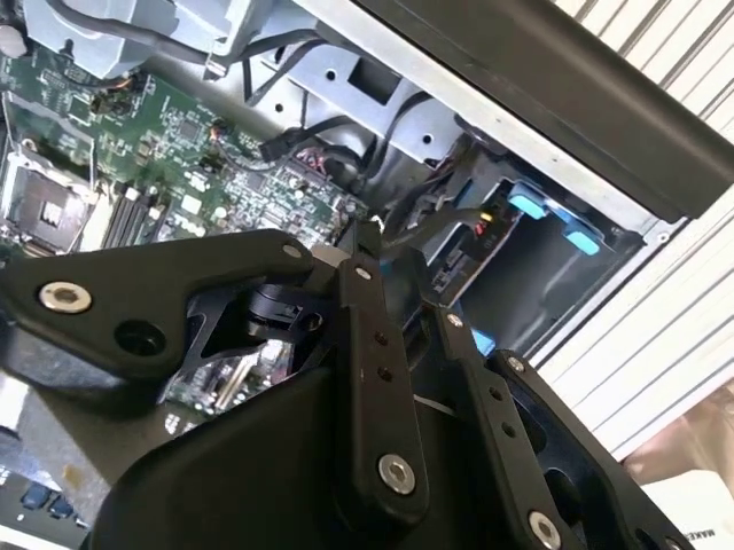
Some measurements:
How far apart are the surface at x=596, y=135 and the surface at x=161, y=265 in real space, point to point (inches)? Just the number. 6.5
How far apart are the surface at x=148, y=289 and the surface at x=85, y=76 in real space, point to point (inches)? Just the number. 12.7
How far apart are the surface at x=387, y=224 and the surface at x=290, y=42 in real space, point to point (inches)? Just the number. 4.2
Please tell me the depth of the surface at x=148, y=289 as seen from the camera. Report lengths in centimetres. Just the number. 7.5
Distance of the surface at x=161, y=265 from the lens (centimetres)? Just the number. 8.2
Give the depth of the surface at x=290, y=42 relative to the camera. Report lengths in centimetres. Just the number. 21.7
